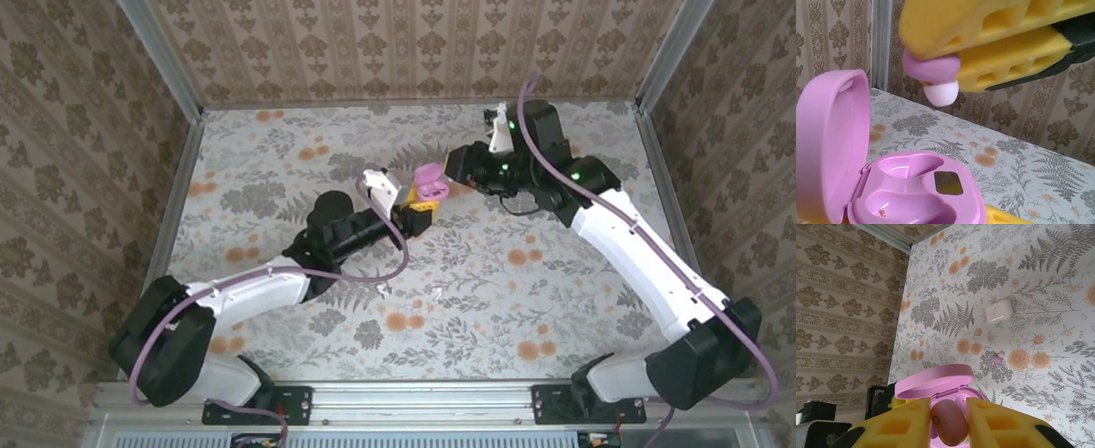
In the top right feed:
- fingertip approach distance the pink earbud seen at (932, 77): 2.0 cm
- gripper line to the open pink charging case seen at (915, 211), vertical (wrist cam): Up by 1.4 cm
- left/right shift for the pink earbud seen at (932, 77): Right by 0.6 cm
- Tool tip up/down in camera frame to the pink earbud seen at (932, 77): Up
